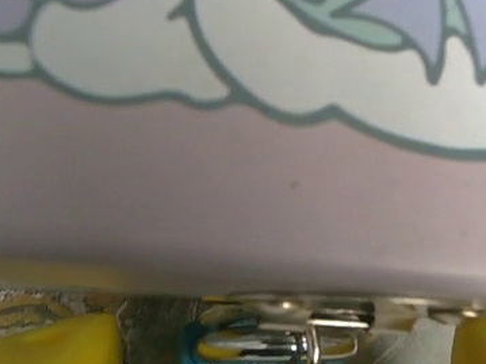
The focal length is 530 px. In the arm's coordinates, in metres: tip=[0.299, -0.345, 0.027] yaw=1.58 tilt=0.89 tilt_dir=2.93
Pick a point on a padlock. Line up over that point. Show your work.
Padlock: pixel (266, 353)
Spot straight below the gripper: (280, 340)
Offset right in the picture: about -0.001 m
Offset up in the picture: about -0.002 m
Picture right, in the arm's axes = (cos(yaw), sin(yaw)) = (cos(1.58), sin(1.58)) = (-0.009, 1.000)
Picture up, in the arm's axes = (-sin(yaw), cos(yaw)) = (-1.000, -0.009)
Move = offset right * picture right + offset up * picture up = -0.001 * (-0.009, 1.000) + (-0.002) * (-1.000, -0.009) = (0.002, -0.001) m
New position = tip + move = (0.299, -0.345) + (0.002, -0.001) = (0.301, -0.346) m
Length of the move = sqrt(0.002^2 + (-0.001)^2) = 0.002 m
Lined up to begin with (within 0.02 m)? 0.002 < 0.02, so yes
